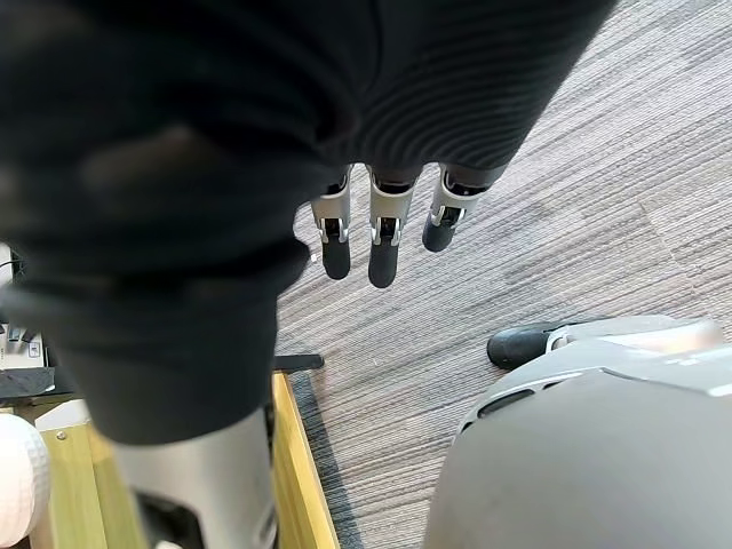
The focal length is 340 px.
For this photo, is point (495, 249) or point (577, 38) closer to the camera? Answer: Point (577, 38) is closer.
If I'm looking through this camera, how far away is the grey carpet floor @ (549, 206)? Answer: Estimated at 527 millimetres.
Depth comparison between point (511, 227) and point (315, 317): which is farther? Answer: Point (315, 317) is further.
